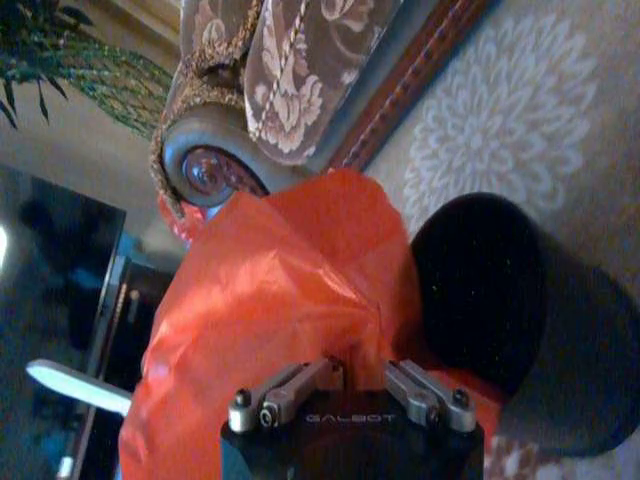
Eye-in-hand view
<question>How far from the camera would you say the spot at (x=504, y=85) is (mm)?</question>
<answer>The depth is 704 mm.</answer>
<question>How far is the trash bin at (x=510, y=310) from where the picture was taken (mm)?</question>
<answer>About 523 mm.</answer>
<question>Length of the straight line joining the spot at (x=593, y=259) and the trash bin at (x=510, y=310) (mm)?</question>
<answer>Roughly 136 mm.</answer>
<question>The spot at (x=109, y=342) or the spot at (x=168, y=147): which one is farther away from the camera?</question>
<answer>The spot at (x=109, y=342) is the farther one.</answer>
<question>Is the spot at (x=593, y=259) nearer the camera than the spot at (x=103, y=190) is?</question>
<answer>Yes</answer>
<question>Estimate the distance between the camera and the spot at (x=391, y=39). (Unit: mm)</question>
<answer>Roughly 746 mm from the viewpoint.</answer>
<question>What's the z-distance of the spot at (x=100, y=256) from the camera (mm)?</question>
<answer>Approximately 2053 mm.</answer>
<question>Please give distance of the spot at (x=391, y=39) from the spot at (x=168, y=147). (Unit: mm)</question>
<answer>I'd say 634 mm.</answer>
